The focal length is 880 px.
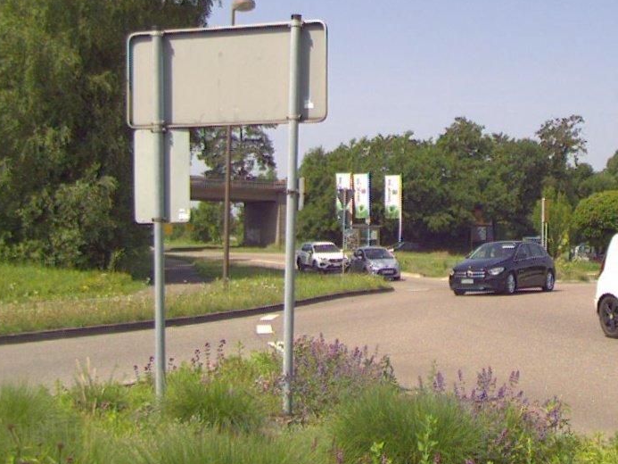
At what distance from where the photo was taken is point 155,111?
7349 millimetres

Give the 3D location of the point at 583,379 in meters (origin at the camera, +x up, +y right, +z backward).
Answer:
(-1.42, 2.76, -8.62)

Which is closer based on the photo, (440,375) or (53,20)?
(440,375)

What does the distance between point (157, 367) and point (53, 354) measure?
2759 millimetres

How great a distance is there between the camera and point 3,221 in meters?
31.2

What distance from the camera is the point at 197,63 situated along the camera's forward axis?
7230 mm

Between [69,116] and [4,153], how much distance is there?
113 inches

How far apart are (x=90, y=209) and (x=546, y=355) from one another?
23.4 m

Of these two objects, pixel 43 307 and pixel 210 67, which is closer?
pixel 210 67

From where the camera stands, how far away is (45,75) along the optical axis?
30705 mm

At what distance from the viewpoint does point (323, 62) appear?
6867 mm

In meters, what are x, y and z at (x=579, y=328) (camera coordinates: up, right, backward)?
(-1.33, 3.88, -12.34)

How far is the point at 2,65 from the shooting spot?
32.5 meters

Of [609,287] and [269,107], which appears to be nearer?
[269,107]

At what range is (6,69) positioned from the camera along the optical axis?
105 feet

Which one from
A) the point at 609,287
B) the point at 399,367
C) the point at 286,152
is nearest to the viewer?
the point at 286,152

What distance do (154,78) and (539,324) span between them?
7738mm

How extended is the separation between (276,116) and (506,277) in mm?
18724

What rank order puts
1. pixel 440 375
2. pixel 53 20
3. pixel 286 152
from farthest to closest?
pixel 53 20 > pixel 440 375 > pixel 286 152

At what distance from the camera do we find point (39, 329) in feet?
45.7

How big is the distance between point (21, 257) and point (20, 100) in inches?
210

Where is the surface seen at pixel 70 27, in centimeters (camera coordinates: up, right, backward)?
(689, -825, -3149)

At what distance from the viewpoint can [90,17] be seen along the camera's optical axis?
30451 mm
